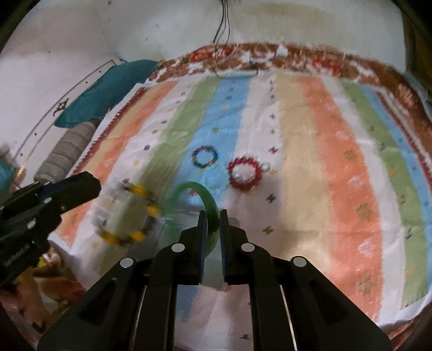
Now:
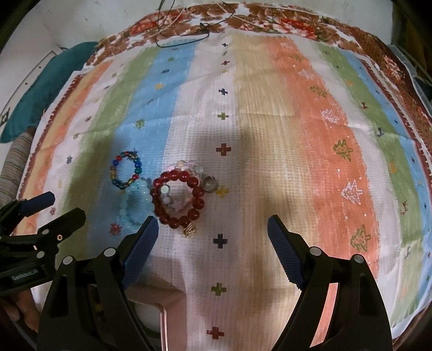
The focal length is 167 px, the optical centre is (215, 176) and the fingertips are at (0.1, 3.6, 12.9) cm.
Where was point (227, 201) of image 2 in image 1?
[275, 177]
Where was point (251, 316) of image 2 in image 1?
[290, 248]
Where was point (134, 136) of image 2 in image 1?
[211, 138]
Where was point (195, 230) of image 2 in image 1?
[255, 192]
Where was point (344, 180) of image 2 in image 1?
[350, 174]
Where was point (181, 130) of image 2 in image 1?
[246, 137]
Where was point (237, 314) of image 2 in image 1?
[280, 248]
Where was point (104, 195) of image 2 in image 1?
[185, 171]
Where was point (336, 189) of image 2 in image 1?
[344, 178]
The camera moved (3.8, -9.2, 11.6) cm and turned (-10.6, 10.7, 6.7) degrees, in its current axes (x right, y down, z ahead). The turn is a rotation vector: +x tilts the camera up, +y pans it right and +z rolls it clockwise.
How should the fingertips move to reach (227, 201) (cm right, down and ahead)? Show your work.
Same point in image 1: (275, 177)
Lens distortion: small
Without the rotation = (275, 177) rotated by (10.6, -10.7, -6.7) degrees = (240, 141)
Parallax in y = 141 - 201 = -60 px
Pixels from centre = 141 - 176 = -35 px
Depth = (focal length * move down - pixels from centre * move ahead) / parallax = (167 * (-9.2) - (-35) * 11.6) / (-60) = (-1536.4 - (-406)) / (-60) = -1130.4 / (-60) = 18.8 cm
Right of the camera = (x - centre x) * depth / focal length = (227 - 215) * 18.8 / 167 = 1.4 cm
Down from the camera = (y - centre y) * depth / focal length = (201 - 176) * 18.8 / 167 = 2.8 cm
From the fingertips = (right, down, depth) - fingertips = (1.4, 2.8, 18.8) - (0.1, 3.6, 12.9) = (1.3, -0.8, 5.9) cm
Is that point where the fingertips would close? no
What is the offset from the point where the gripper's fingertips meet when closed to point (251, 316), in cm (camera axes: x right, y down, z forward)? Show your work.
Same point in image 1: (290, 248)
Lens distortion: too large to triangulate
Depth by eye: about 12.9 cm
Right of the camera: about 3.9 cm
Down from the camera: about 15.1 cm
From the fingertips = (right, down, depth) - fingertips = (3.9, 15.1, 12.9) - (0.1, 3.6, 12.9) = (3.8, 11.5, 0.0) cm
Is that point where the fingertips would close? no
